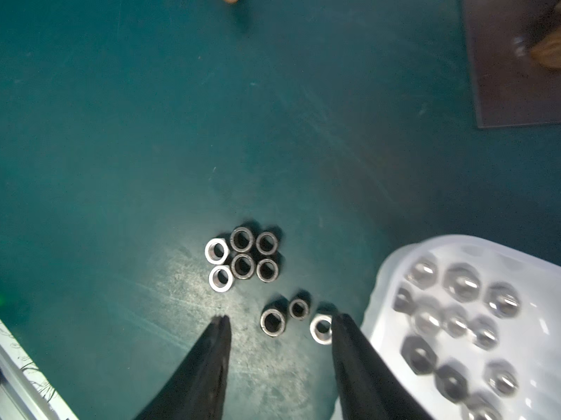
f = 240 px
Measured along the approach axis, the fingertips are short of the nut at 417,352 by 7.1 cm.
For the arm to point straight at the nut at 417,352, its up/down shift in the gripper's own frame is 11.5 cm down.
The left/right gap between the gripper fingers and the nut at 417,352 measures 12.6 cm to the right.
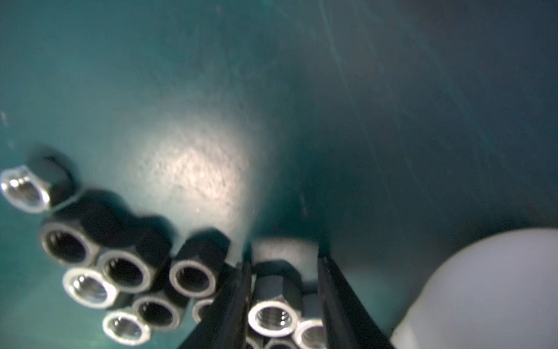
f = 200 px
For the arm to point straight at the hex nut at 196,264, its up/down shift in the gripper's own frame is 1.9 cm up.
The left/right gap between the gripper fingers and the hex nut at 196,264 measures 3.4 cm to the left.
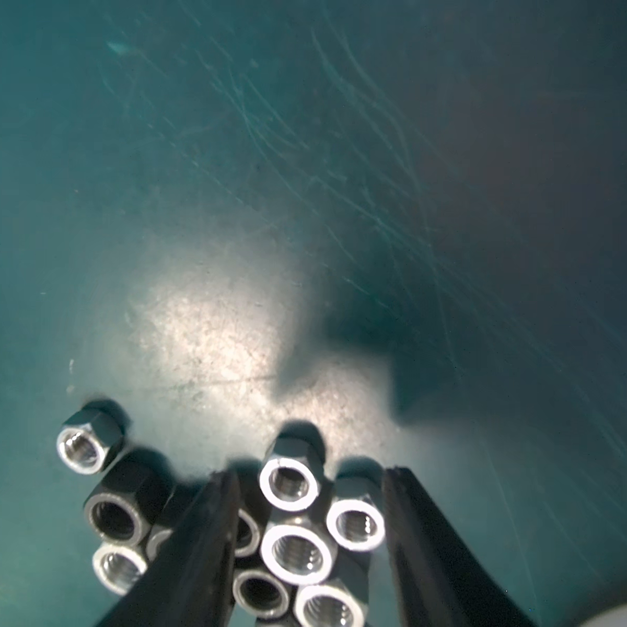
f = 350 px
The left/right gap between the gripper fingers and the hex nut at 89,442 measures 7.7 cm to the left.
